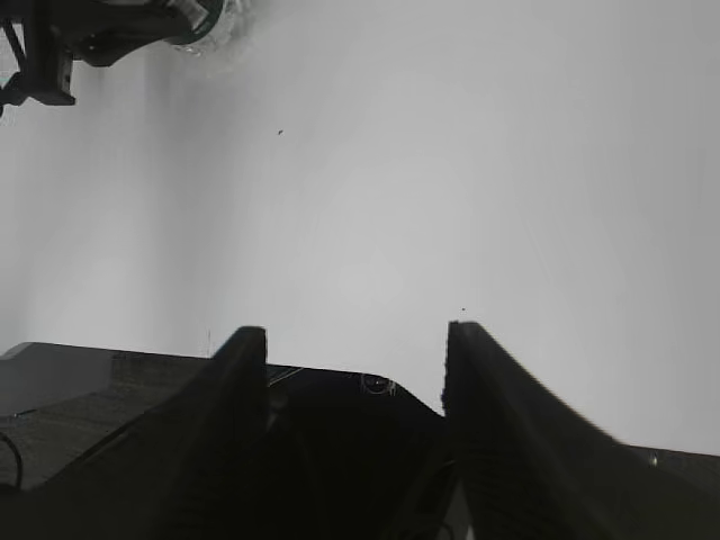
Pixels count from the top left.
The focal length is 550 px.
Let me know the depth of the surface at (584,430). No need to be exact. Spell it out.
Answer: eight centimetres
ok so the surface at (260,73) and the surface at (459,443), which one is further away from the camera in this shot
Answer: the surface at (260,73)
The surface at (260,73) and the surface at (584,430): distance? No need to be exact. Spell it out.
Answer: thirty-nine centimetres
